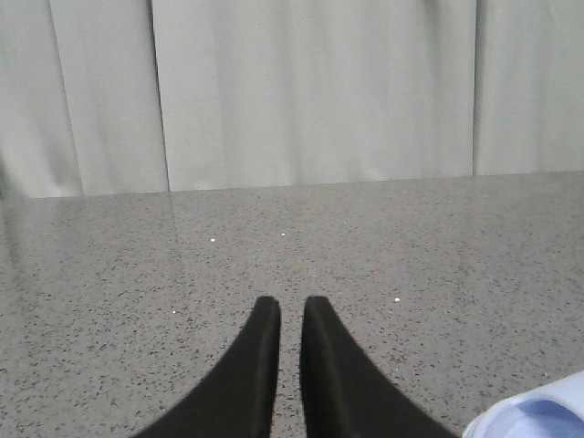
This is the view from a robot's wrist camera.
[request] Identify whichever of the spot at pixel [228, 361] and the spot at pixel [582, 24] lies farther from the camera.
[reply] spot at pixel [582, 24]
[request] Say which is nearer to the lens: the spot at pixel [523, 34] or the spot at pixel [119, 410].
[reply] spot at pixel [119, 410]
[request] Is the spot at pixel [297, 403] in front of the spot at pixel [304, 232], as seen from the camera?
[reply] Yes
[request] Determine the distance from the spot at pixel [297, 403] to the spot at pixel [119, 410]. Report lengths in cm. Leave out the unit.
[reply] 9.4
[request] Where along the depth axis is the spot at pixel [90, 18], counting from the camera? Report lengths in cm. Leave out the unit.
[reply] 57.4
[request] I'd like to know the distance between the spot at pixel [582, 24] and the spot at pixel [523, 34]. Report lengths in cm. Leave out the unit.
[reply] 9.0
